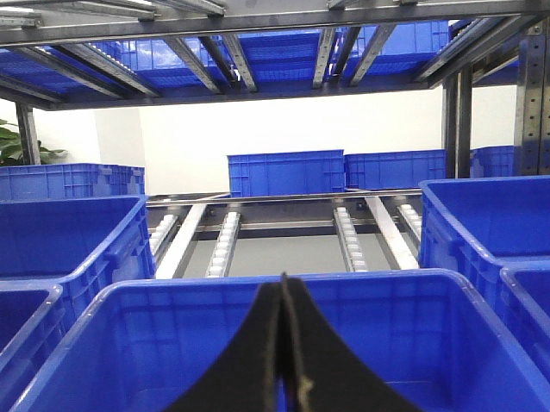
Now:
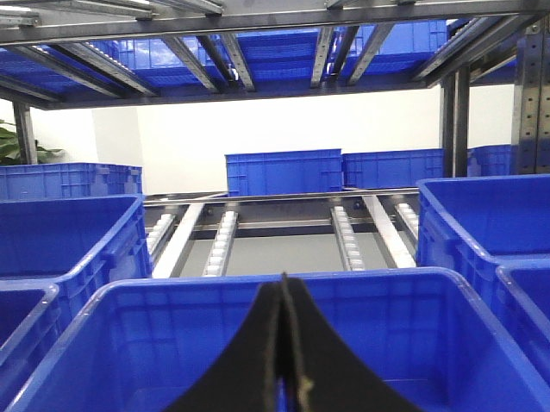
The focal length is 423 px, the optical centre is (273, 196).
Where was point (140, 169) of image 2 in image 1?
[142, 169]
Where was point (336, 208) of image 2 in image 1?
[339, 209]
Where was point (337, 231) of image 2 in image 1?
[340, 232]
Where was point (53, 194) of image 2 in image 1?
[56, 194]
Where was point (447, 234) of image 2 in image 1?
[451, 235]
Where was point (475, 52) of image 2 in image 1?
[478, 52]
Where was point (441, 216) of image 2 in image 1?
[444, 217]
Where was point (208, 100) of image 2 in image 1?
[210, 101]
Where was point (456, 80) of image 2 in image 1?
[458, 81]
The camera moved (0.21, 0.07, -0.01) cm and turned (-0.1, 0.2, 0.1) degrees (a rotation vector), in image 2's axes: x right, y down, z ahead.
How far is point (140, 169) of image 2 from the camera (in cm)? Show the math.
Match in image 1: (142, 169)
Lens distortion: small
With the camera's turn undone = (142, 169) rotated by (0.1, -0.2, -0.1) degrees = (140, 168)
Disparity in y = 168 - 169 = -1 px, too small to triangulate
Estimated depth ~ 215.4 cm
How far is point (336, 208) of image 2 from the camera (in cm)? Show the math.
Match in image 1: (339, 209)
Lens distortion: small
With the camera's turn undone = (339, 209) rotated by (0.1, -0.2, -0.1) degrees = (338, 208)
Disparity in x = 338 - 336 = 2 px, too small to triangulate
Estimated depth ~ 117.7 cm
